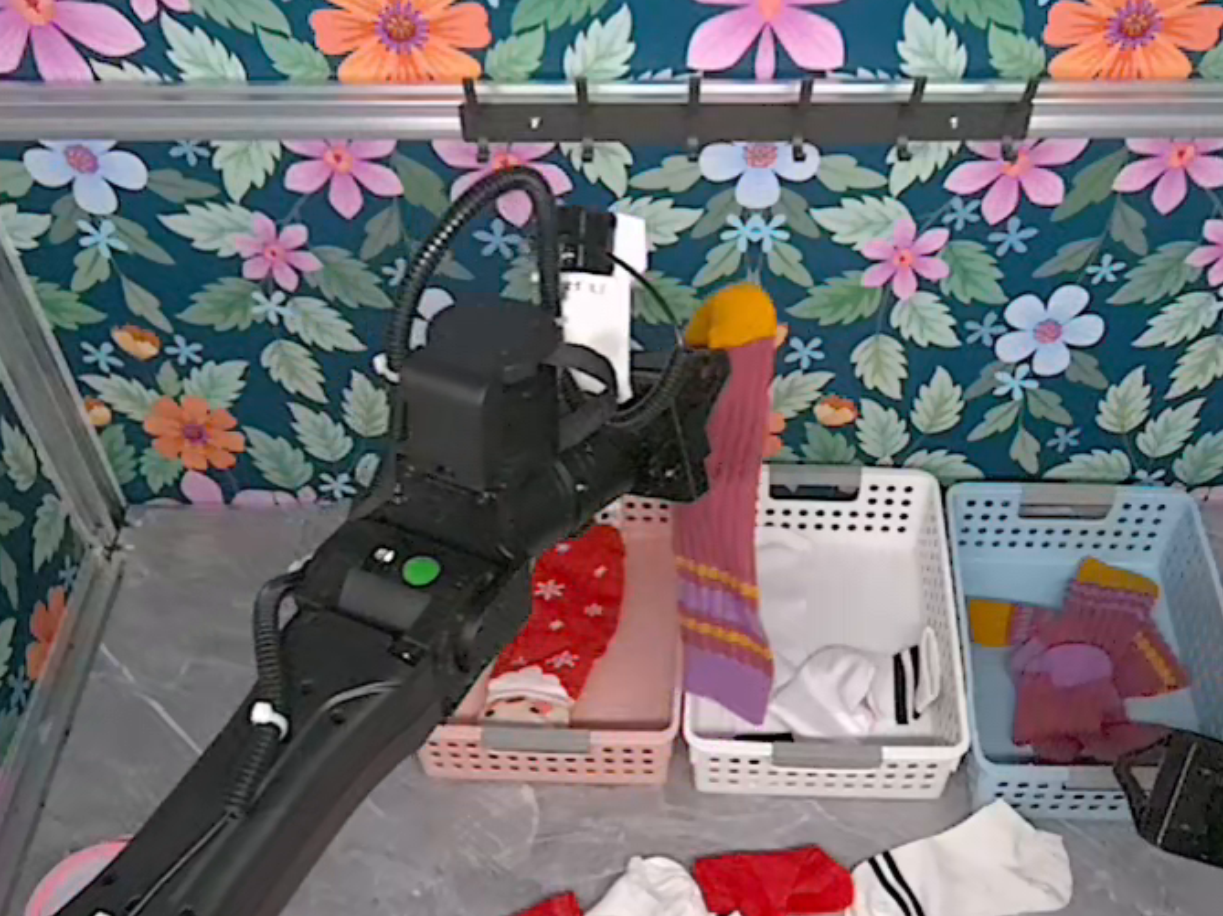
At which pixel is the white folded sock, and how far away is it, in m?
(995, 863), 0.991 m
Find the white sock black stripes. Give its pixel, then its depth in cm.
(914, 670), 107.7 cm
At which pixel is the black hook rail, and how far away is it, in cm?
(801, 119), 93.1 cm
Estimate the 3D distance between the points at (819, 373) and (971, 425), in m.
0.152
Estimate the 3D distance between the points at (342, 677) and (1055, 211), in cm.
74.5
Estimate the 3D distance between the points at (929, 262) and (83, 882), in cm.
79.6
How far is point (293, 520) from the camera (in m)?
1.222
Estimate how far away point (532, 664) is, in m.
1.087
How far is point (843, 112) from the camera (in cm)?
94.4
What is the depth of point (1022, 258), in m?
1.067
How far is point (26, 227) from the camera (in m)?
1.037
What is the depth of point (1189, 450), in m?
1.220
